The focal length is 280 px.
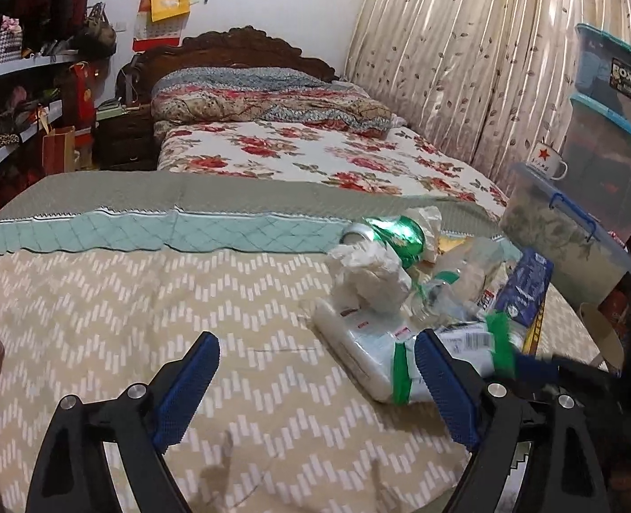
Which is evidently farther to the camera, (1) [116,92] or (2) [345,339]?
(1) [116,92]

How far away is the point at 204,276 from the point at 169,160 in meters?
0.612

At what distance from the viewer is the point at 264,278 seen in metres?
0.268

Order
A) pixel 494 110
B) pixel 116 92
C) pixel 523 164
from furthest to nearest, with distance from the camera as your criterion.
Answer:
pixel 116 92, pixel 494 110, pixel 523 164

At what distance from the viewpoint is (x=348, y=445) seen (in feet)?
0.506

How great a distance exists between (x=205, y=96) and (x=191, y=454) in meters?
1.401

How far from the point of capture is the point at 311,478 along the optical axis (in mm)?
130

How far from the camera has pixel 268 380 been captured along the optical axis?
0.600 ft

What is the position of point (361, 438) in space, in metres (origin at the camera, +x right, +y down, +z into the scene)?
(0.032, 0.127, 0.160)

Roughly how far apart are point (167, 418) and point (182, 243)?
244 millimetres

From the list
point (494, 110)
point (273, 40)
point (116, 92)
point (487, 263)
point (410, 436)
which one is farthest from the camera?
point (273, 40)

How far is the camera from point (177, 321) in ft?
0.654

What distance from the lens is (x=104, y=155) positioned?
1.294m

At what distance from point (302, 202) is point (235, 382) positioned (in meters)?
0.322

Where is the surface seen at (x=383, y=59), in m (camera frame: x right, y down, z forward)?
(0.517, -1.521, 1.663)

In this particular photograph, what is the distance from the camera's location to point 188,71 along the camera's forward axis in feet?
4.675

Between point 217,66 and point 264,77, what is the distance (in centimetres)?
41.4

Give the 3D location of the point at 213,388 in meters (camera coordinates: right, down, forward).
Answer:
(-0.071, 0.091, 0.165)

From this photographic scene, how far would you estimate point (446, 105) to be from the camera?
1366 mm

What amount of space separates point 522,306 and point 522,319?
0.046 ft

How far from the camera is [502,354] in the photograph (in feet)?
0.520

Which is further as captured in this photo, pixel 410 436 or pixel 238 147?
pixel 238 147
